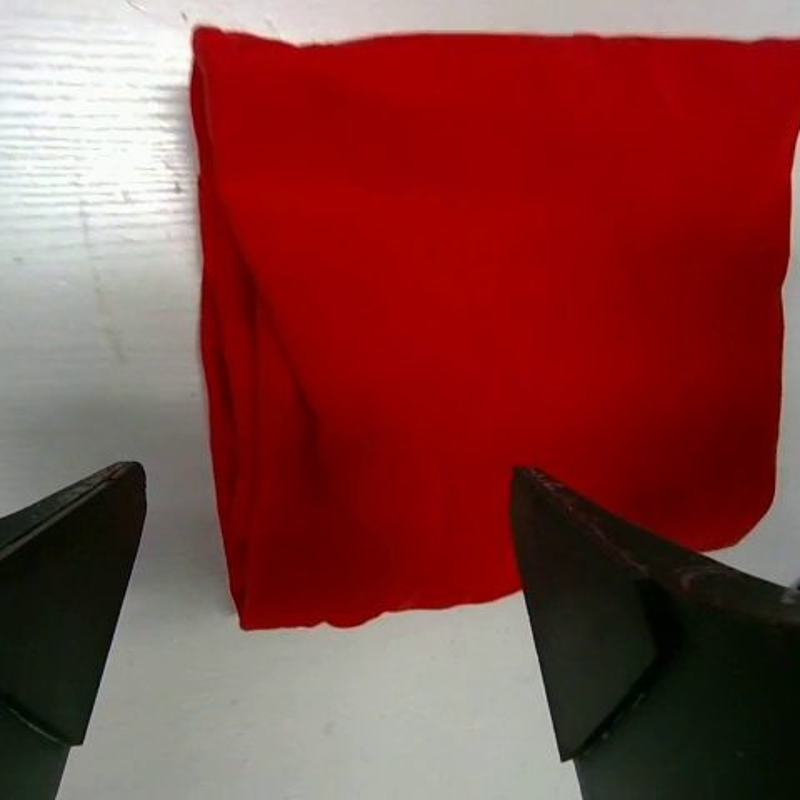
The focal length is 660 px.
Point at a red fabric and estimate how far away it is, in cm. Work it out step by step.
Pixel: (495, 254)
Opposite edges: (495, 597), (506, 35)
Size in pixels = sqrt((506 - 495)^2 + (597 - 35)^2) = 562 px
Physical size ≈ 21.8 cm
Distance from the camera = focal length * physical size / size in pixels = 660 * 21.8 / 562 = 25.6 cm
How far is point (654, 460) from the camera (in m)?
0.288
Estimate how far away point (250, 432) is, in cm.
23.5
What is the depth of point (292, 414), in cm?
23.3
